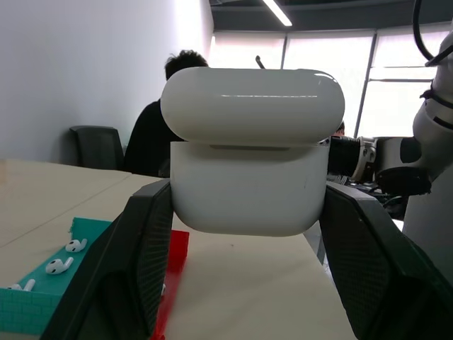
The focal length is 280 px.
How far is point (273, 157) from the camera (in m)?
0.086
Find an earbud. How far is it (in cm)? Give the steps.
Position in the image: (74, 246)
Edges: (66, 246), (85, 245)
Span in pixels = √((85 − 66)² + (246 − 245)²) = 19 px
True span ≈ 2.3 cm
Depth = focal length × true span ÷ span in pixels = 280 × 2.3 ÷ 19 = 33.9 cm
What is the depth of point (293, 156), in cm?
8.5
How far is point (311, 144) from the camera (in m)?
0.080
